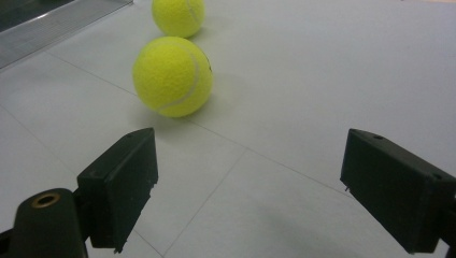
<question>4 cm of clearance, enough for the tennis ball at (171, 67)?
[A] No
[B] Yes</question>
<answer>[A] No</answer>
